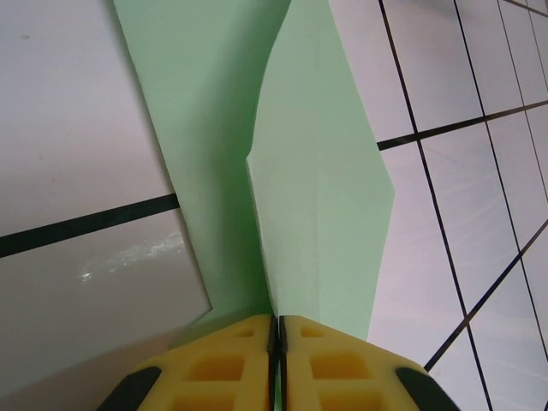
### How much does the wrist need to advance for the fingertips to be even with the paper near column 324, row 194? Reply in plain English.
Only counting the approach direction, the paper near column 324, row 194 is forward of the fingertip plane by 1.6 in.

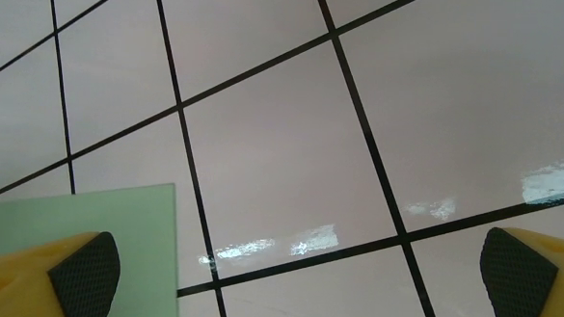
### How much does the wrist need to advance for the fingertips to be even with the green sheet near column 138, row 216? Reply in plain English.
Only counting the approach direction, the green sheet near column 138, row 216 is forward of the fingertip plane by 4.1 in.

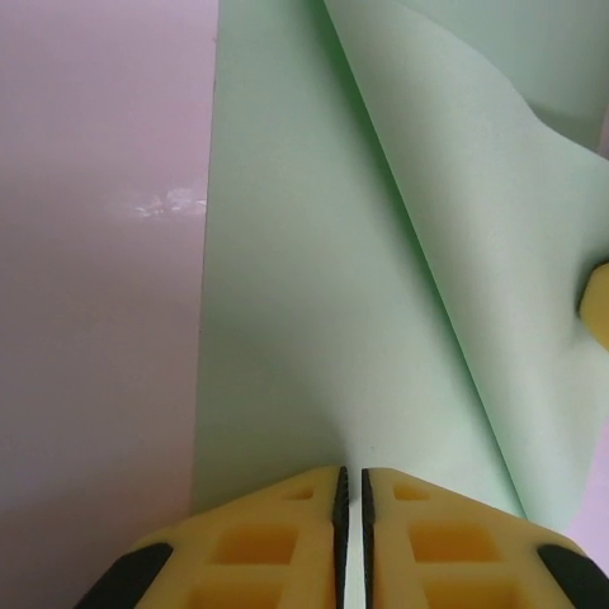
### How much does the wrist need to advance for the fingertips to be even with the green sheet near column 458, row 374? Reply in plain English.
Only counting the approach direction, the green sheet near column 458, row 374 is forward of the fingertip plane by 0.9 in.

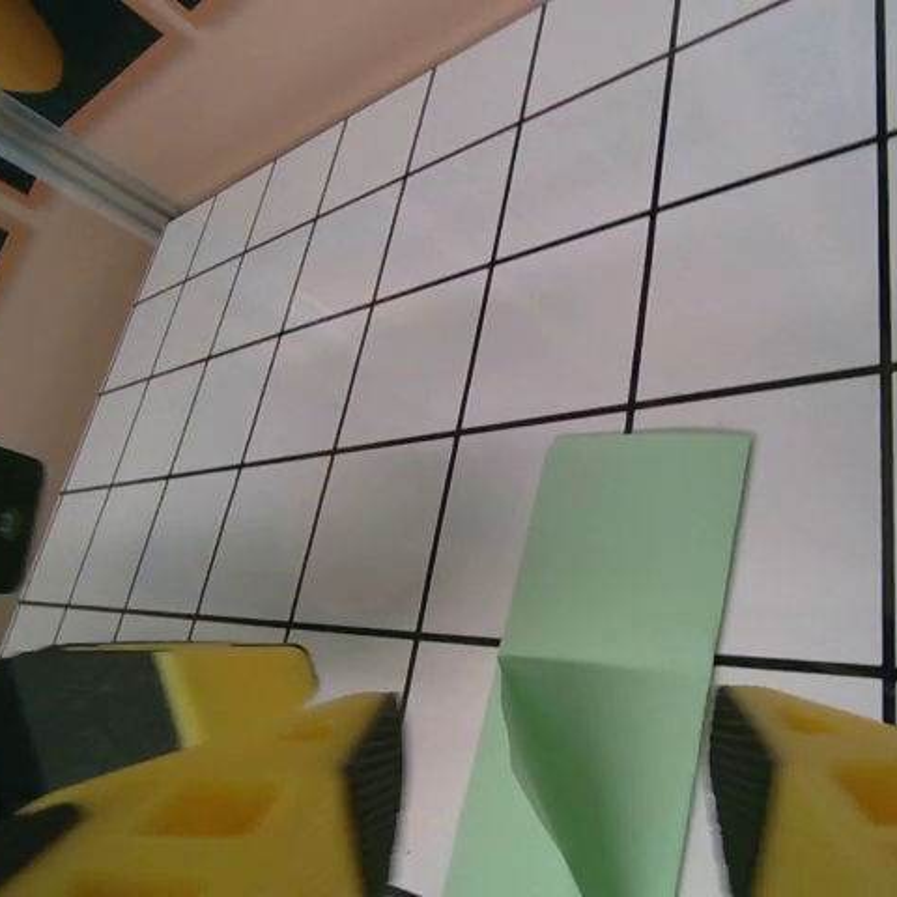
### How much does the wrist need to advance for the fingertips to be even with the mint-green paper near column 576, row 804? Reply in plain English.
Only counting the approach direction, the mint-green paper near column 576, row 804 is forward of the fingertip plane by 4.3 in.

